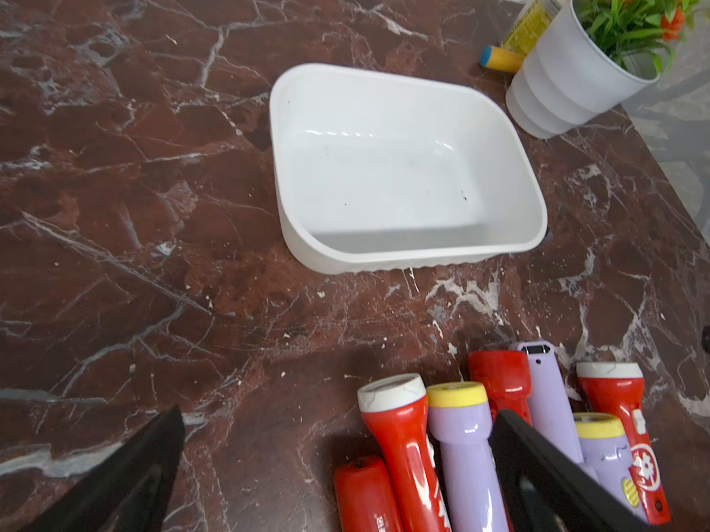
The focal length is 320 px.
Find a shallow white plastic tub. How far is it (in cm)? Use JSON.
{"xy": [406, 181], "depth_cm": 33.5}
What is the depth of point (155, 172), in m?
0.257
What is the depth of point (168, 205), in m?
0.251
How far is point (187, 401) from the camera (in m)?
0.210
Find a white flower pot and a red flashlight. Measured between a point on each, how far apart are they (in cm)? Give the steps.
White flower pot: at (570, 84), depth ≈ 36.0 cm
Red flashlight: at (611, 380), depth ≈ 28.3 cm
Offset in the image plane ≈ 28.4 cm
Depth offset = 36.0 - 28.3 = 7.7 cm
Total distance = √(offset in the image plane² + depth offset²) = √(28.4² + 7.7²) = 29.4 cm
